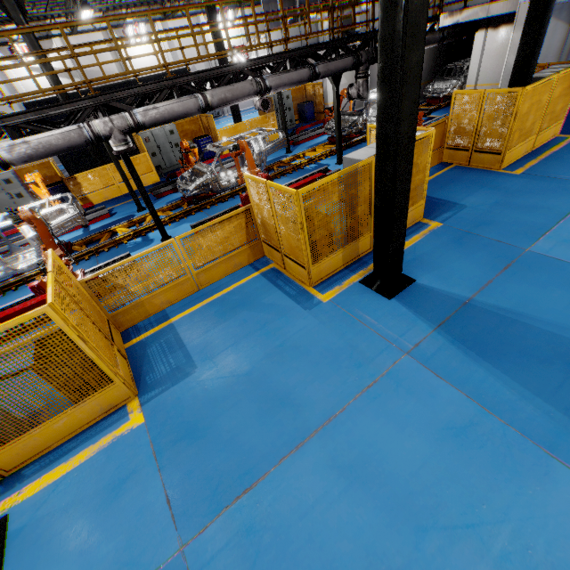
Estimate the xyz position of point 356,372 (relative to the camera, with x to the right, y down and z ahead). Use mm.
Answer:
(1165, 1426, 4633)

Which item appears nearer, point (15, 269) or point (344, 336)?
point (344, 336)

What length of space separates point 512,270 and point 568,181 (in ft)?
15.9

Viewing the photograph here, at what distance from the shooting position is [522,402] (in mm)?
3863

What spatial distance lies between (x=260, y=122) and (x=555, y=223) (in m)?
15.6

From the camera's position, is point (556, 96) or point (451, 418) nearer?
point (451, 418)

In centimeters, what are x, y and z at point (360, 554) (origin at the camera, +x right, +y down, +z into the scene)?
(79, 284, 301)

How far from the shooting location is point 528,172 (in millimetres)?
8852

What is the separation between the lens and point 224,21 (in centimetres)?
793

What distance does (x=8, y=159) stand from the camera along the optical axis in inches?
248

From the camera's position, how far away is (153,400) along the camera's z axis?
193 inches

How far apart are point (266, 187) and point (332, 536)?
557cm

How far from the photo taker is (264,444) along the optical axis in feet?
13.2

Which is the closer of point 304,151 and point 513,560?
point 513,560

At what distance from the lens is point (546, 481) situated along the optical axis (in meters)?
3.19

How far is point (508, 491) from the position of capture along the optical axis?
3.19 meters

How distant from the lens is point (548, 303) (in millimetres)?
5012

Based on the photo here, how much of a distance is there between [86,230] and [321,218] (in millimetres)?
10777

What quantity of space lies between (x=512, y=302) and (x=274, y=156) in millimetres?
13254

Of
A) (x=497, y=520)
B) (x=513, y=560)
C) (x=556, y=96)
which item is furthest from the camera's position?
(x=556, y=96)

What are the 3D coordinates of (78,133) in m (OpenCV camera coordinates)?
(-4.91, -3.61, 6.78)

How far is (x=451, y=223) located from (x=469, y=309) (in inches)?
124

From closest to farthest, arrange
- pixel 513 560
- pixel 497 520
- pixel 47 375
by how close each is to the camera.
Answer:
pixel 513 560 < pixel 497 520 < pixel 47 375
